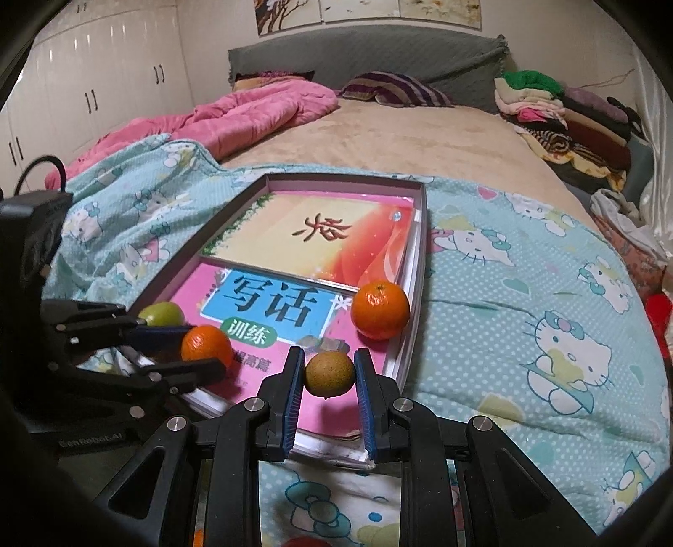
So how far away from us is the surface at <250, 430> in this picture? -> Roughly 6.6 cm from the viewpoint.
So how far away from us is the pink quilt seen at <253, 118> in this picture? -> Roughly 62.2 cm from the viewpoint.
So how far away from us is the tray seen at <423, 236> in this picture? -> Roughly 22.2 cm from the viewpoint.
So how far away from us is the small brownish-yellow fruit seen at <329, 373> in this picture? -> Roughly 10.7 cm from the viewpoint.
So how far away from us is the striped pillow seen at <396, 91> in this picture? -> Roughly 101.2 cm from the viewpoint.
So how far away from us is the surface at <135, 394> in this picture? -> Roughly 9.3 cm from the viewpoint.
